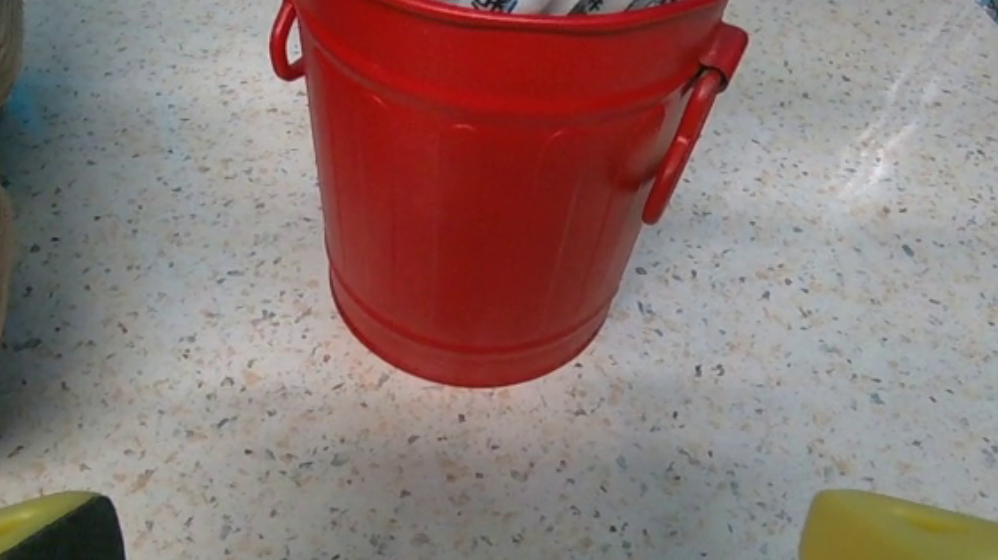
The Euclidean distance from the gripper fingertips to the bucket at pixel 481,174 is 7 centimetres.
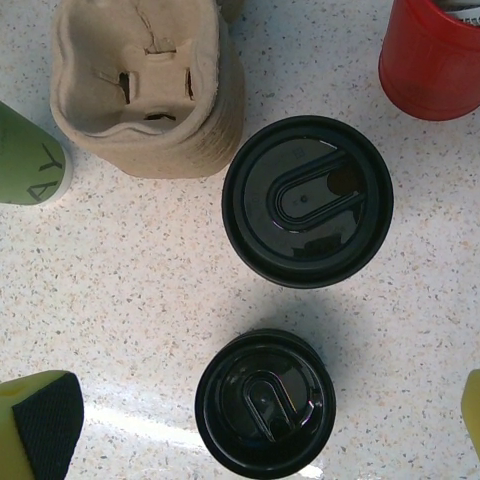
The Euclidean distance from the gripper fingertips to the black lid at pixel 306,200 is 11 centimetres.
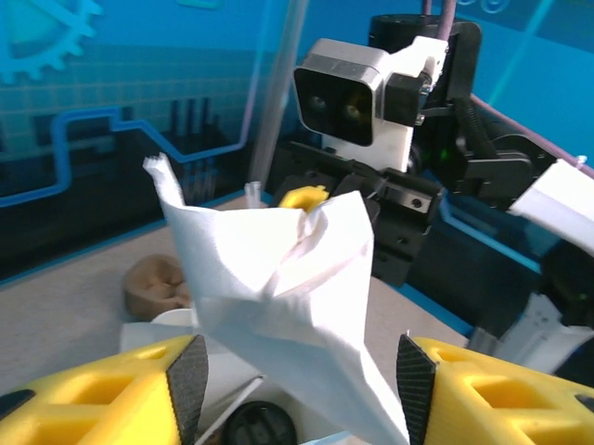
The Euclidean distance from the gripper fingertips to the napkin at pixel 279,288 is 6 centimetres.
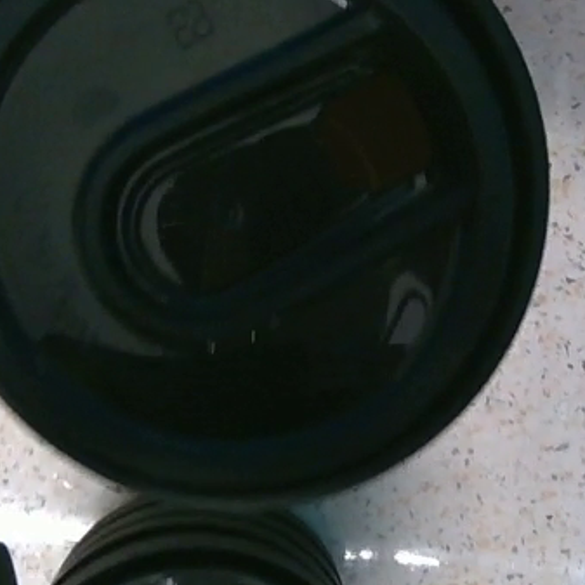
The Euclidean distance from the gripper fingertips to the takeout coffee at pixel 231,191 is 5 centimetres.
